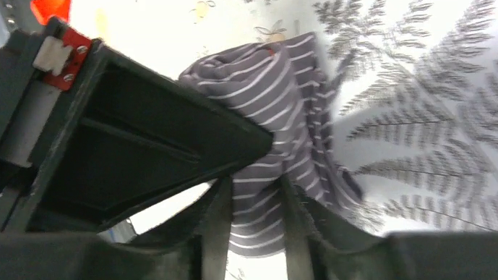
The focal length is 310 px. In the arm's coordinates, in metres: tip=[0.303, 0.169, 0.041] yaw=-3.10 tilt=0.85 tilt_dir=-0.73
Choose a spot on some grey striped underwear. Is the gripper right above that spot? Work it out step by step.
Grey striped underwear: pixel (264, 78)
Where the gripper would land: (256, 180)
Gap right in the image ≈ 0.004 m
Gap up in the image ≈ 0.048 m
Image right, in the arm's axes = (cos(yaw), sin(yaw)) = (cos(-3.10), sin(-3.10)) = (-0.999, -0.042)
Image up, in the arm's axes = (-sin(yaw), cos(yaw)) = (0.042, -0.999)
Move = gap right × image right + gap up × image up = 0.004 × (-0.999, -0.042) + 0.048 × (0.042, -0.999) = (-0.002, -0.048) m
Goal = tip + move = (0.303, 0.169) + (-0.002, -0.048) = (0.301, 0.121) m
Distance to move = √((-0.002)² + (-0.048)²) = 0.048 m
Lined up (within 0.02 m)? 0.048 ≥ 0.02, so no
